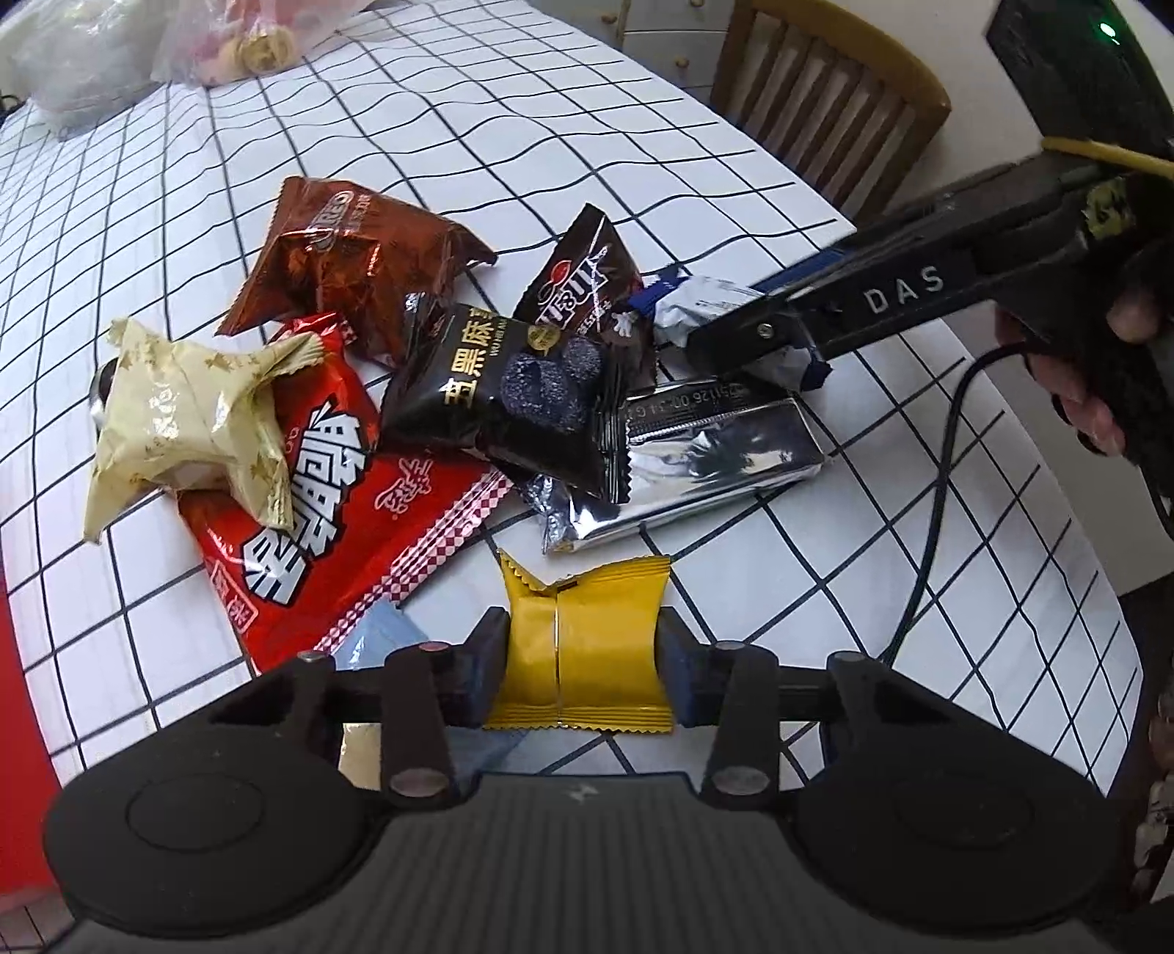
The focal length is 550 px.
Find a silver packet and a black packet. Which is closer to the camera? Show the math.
Silver packet: pixel (706, 442), depth ≈ 18.1 cm
Black packet: pixel (532, 398), depth ≈ 14.8 cm
Depths: 14.8 < 18.1
Closer to the camera: black packet
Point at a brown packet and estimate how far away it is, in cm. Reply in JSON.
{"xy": [348, 249], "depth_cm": 16.1}
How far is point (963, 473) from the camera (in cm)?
21.7
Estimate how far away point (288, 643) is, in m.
0.15
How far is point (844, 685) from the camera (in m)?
0.08
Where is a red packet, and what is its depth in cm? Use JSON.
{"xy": [381, 521], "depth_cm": 15.5}
